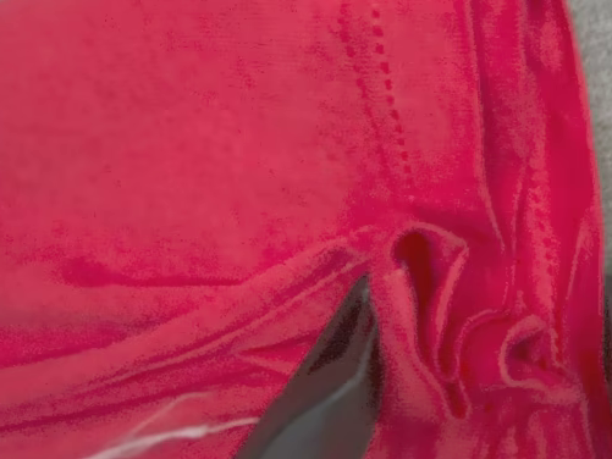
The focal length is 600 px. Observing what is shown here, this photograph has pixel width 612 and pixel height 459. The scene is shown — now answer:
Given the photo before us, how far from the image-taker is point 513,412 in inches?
3.81

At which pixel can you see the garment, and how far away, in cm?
[119, 162], 12.7 cm

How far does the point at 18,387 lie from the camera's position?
14.3cm

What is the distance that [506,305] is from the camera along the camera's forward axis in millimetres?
96

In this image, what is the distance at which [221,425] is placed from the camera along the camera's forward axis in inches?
4.80

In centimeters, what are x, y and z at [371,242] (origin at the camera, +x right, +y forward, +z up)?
(1.2, 10.8, -0.2)

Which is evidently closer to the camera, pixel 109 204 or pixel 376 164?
pixel 376 164

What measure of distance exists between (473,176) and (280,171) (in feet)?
0.120

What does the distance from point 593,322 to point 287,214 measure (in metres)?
0.058

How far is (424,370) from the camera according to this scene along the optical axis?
0.329 feet

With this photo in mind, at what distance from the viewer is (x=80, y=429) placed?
14.2cm

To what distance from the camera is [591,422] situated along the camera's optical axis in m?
0.091

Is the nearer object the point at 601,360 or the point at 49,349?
the point at 601,360

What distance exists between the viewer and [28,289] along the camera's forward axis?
5.36 inches

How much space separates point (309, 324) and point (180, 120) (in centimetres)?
4.4

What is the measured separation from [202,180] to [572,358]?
0.246ft

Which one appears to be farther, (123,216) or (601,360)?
(123,216)

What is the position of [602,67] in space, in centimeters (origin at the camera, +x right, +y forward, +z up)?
(4.4, 8.2, 2.5)
